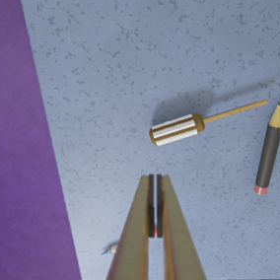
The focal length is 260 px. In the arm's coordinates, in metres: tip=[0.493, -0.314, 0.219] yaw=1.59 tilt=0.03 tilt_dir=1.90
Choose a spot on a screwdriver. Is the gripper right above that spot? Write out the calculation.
Screwdriver: at (190, 124)
Spot straight below the gripper: (148, 62)
Gap right in the image ≈ 0.044 m
Gap up in the image ≈ -0.060 m
Image right, in the arm's axes = (cos(yaw), sin(yaw)) = (cos(1.59), sin(1.59)) = (-0.019, 1.000)
Image up, in the arm's axes = (-sin(yaw), cos(yaw)) = (-1.000, -0.019)
Move = gap right × image right + gap up × image up = 0.044 × (-0.019, 1.000) + (-0.060) × (-1.000, -0.019) = (0.059, 0.045) m
New position = tip + move = (0.493, -0.314) + (0.059, 0.045) = (0.552, -0.269) m
Distance to move = √(0.059² + 0.045²) = 0.074 m
Lined up (within 0.02 m)? 0.074 ≥ 0.02, so no
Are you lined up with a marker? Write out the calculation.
Marker: at (269, 150)
Spot straight below the gripper: (148, 62)
Gap right in the image ≈ 0.138 m
Gap up in the image ≈ -0.099 m
Image right, in the arm's axes = (cos(yaw), sin(yaw)) = (cos(1.59), sin(1.59)) = (-0.019, 1.000)
Image up, in the arm's axes = (-sin(yaw), cos(yaw)) = (-1.000, -0.019)
Move = gap right × image right + gap up × image up = 0.138 × (-0.019, 1.000) + (-0.099) × (-1.000, -0.019) = (0.096, 0.140) m
New position = tip + move = (0.493, -0.314) + (0.096, 0.140) = (0.589, -0.174) m
Distance to move = √(0.096² + 0.140²) = 0.170 m
Lined up (within 0.02 m)? 0.170 ≥ 0.02, so no
